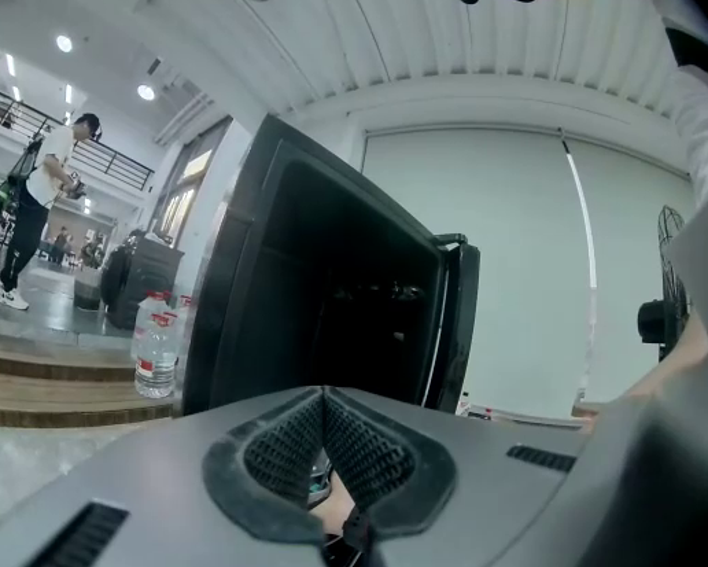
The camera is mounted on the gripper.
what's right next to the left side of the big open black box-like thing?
clear plastic bottles with red caps

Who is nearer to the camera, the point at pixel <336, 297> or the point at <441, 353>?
The point at <441, 353> is closer to the camera.

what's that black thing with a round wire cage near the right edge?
it looks like an electric fan.

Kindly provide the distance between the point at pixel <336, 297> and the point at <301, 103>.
They're about 263.0 cm apart.

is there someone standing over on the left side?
yes, someone is standing there.

